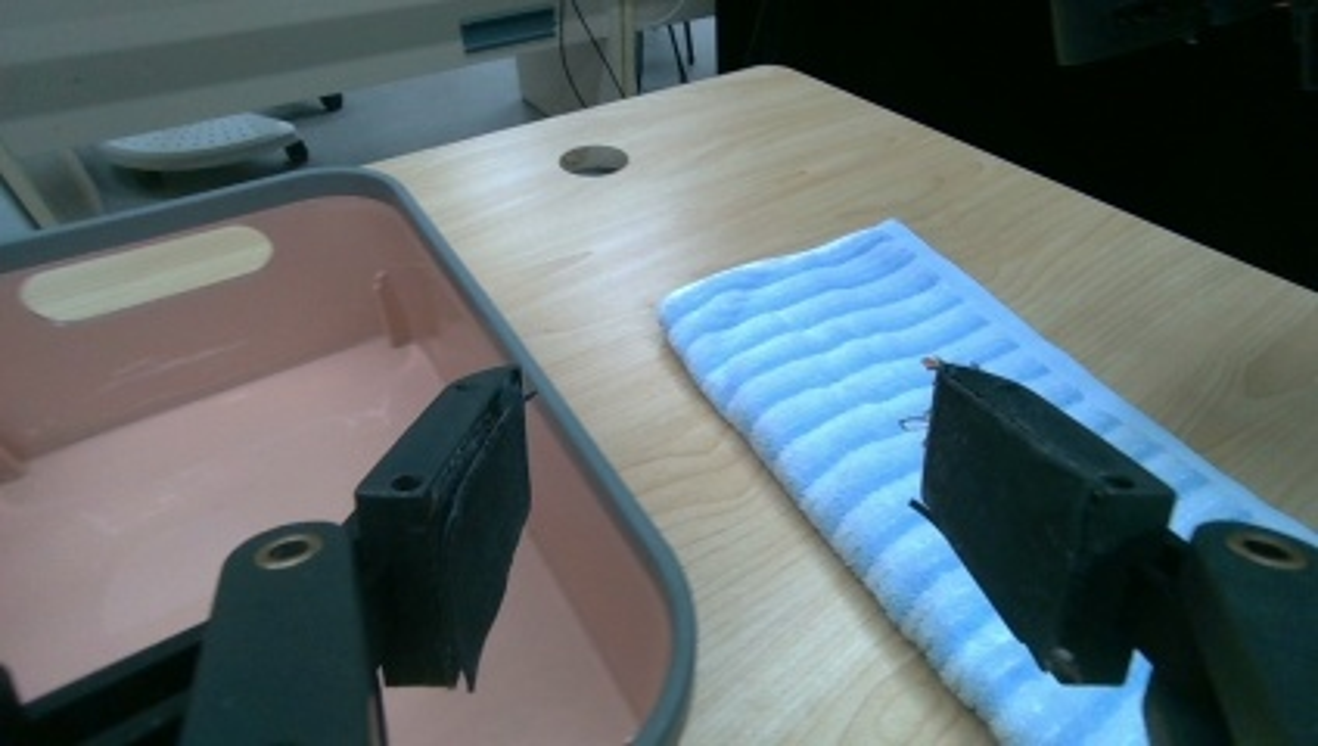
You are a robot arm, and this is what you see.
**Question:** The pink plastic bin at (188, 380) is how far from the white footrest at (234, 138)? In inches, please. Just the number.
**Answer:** 64.2

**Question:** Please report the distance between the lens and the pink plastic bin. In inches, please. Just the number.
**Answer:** 11.5

